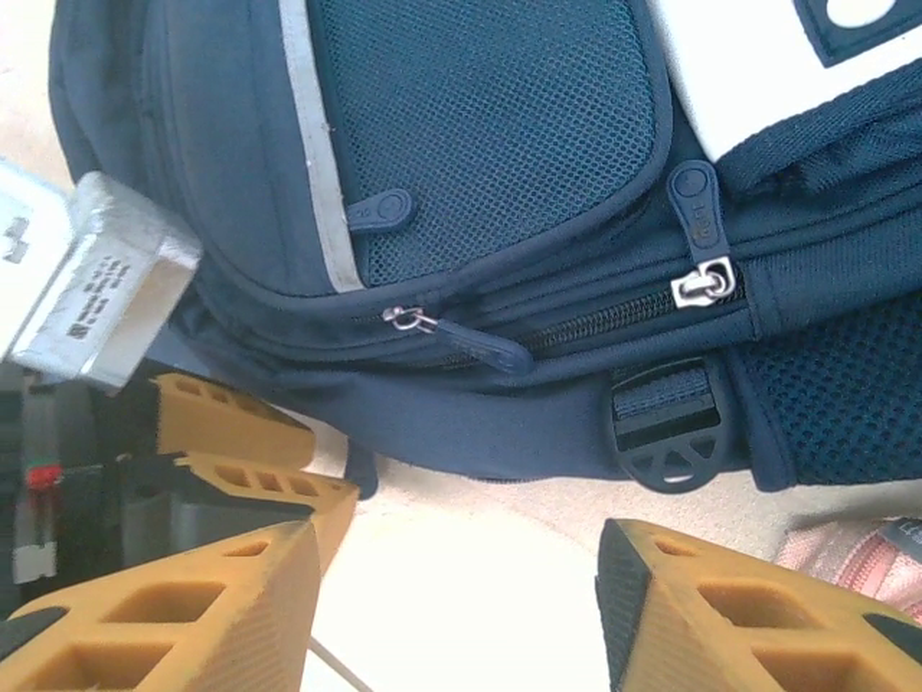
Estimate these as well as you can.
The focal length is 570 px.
**Is the gripper to the right or left of the silver zip slider @ <702, 281> in the image?**
left

**Should the black plastic buckle @ <666, 424> be slid right or left to be centred horizontally, assuming the camera doesn't move?**
left

**In the direction the gripper is pointing, would moving 0.03 m take the fingertips beyond the silver zip slider @ <702, 281>? True or false?**
false

**Which way does the silver zip slider @ <702, 281> have to go in the picture to reach the black plastic buckle @ <666, 424>? Up or down?**
down

